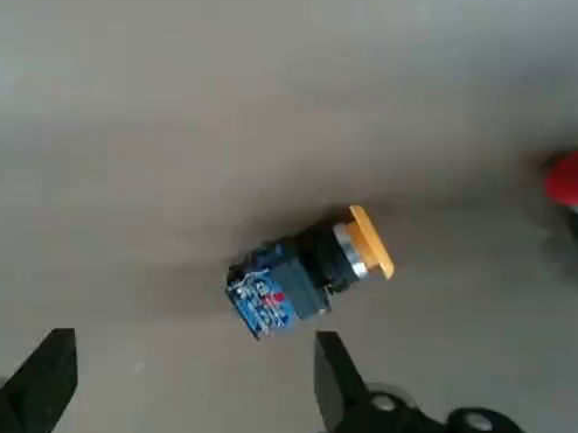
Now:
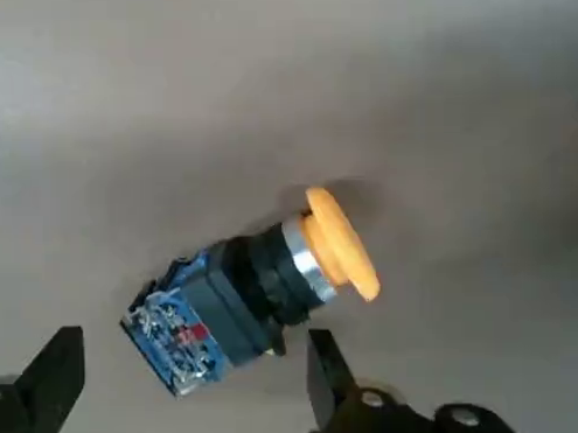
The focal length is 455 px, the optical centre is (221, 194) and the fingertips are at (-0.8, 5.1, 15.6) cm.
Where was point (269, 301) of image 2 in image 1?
[326, 278]
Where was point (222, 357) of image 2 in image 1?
[293, 313]
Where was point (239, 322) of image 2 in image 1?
[307, 292]
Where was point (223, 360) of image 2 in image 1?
[294, 315]
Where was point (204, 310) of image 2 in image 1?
[284, 284]
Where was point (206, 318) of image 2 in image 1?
[284, 288]
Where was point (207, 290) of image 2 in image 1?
[287, 271]
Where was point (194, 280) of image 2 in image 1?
[279, 265]
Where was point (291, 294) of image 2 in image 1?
[339, 274]
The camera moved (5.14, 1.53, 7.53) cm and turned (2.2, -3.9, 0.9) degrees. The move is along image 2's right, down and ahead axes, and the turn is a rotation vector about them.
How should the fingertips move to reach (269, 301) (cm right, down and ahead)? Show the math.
Same point in image 1: (326, 278)
Lens distortion: small
Without the rotation = (326, 278) rotated by (-2.2, 3.9, -0.9) degrees = (362, 296)
Parallax in x = 362 − 269 = 93 px
Pixels from centre = 362 − 221 = 141 px
Depth = (focal length × move right − pixels from centre × move ahead) / parallax = (455 × 5.14 − 141 × 7.53) / 93 = (2338.7 − 1061.73) / 93 = 1276.97 / 93 = 13.7 cm
Right of the camera = (x − centre x) × depth / focal length = (269 − 221) × 13.7 / 455 = 1.4 cm
Down from the camera = (y − centre y) × depth / focal length = (301 − 194) × 13.7 / 455 = 3.2 cm
From the fingertips = (right, down, depth) − fingertips = (1.4, 3.2, 13.7) − (-0.8, 5.1, 15.6) = (2.2, -1.9, -1.9) cm
Between the fingers? no
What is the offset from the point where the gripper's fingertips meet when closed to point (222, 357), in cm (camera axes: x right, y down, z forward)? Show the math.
Same point in image 1: (293, 313)
Lens distortion: small
Without the rotation = (293, 313) rotated by (-2.2, 3.9, -0.9) degrees = (328, 332)
Parallax in x = 328 − 222 = 106 px
Pixels from centre = 328 − 221 = 107 px
Depth = (focal length × move right − pixels from centre × move ahead) / parallax = (455 × 5.14 − 107 × 7.53) / 106 = (2338.7 − 805.71) / 106 = 1532.99 / 106 = 14.5 cm
Right of the camera = (x − centre x) × depth / focal length = (222 − 221) × 14.5 / 455 = 0.0 cm
Down from the camera = (y − centre y) × depth / focal length = (357 − 194) × 14.5 / 455 = 5.2 cm
From the fingertips = (right, down, depth) − fingertips = (0.0, 5.2, 14.5) − (-0.8, 5.1, 15.6) = (0.8, 0.1, -1.1) cm
Between the fingers? yes
